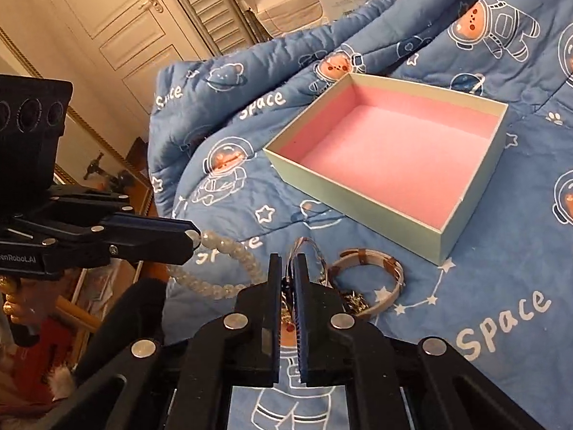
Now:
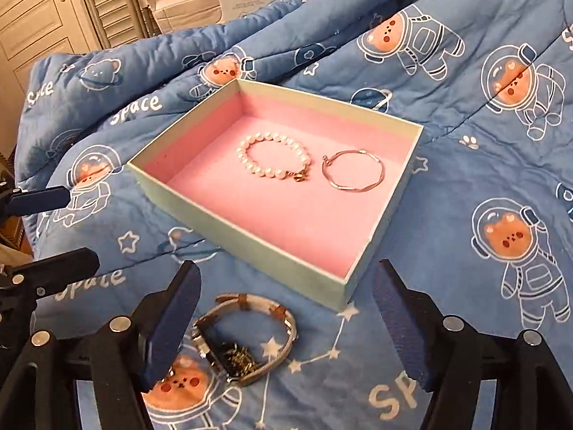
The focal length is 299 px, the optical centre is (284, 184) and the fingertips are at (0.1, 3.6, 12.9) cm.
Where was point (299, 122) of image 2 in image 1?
[406, 107]
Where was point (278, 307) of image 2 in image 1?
[390, 259]
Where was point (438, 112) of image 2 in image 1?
[525, 92]
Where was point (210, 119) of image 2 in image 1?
[330, 109]
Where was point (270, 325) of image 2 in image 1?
[383, 276]
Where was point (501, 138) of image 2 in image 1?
out of view
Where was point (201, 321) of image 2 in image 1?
[329, 270]
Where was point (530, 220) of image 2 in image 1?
out of view
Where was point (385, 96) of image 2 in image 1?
[479, 80]
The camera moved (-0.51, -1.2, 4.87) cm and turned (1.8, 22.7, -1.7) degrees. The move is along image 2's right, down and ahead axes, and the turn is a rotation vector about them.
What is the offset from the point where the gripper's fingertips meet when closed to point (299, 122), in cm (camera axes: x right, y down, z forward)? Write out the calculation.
In image 1: (406, 107)
Lens distortion: too large to triangulate
Estimated depth ≈ 29.8 cm
Right of the camera = (x − centre x) × depth ÷ focal length = (299 − 284) × 29.8 ÷ 299 = 1.5 cm
Down from the camera = (y − centre y) × depth ÷ focal length = (122 − 184) × 29.8 ÷ 299 = -6.2 cm
Offset = (right, down, depth) − fingertips = (1.5, -6.2, 29.8) − (0.1, 3.6, 12.9) = (1.4, -9.8, 16.9) cm
Between the fingers? no
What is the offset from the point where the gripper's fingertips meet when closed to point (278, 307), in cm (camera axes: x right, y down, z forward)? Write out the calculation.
In image 1: (390, 259)
Lens distortion: small
Without the rotation = (390, 259) rotated by (-1.8, -22.7, 1.7) degrees = (265, 266)
Parallax in y = 266 − 307 = -41 px
Pixels from centre = 266 − 184 = 82 px
Depth = (focal length × move down − pixels from centre × move ahead) ÷ parallax = (299 × (-1.2) − 82 × 4.87) ÷ (-41) = (-358.8 − 399.34) ÷ (-41) = -758.14 ÷ (-41) = 18.5 cm
Right of the camera ≈ -0.4 cm
Down from the camera ≈ 8.1 cm
Offset = (right, down, depth) − fingertips = (-0.4, 8.1, 18.5) − (0.1, 3.6, 12.9) = (-0.5, 4.5, 5.6) cm
Between the fingers? no
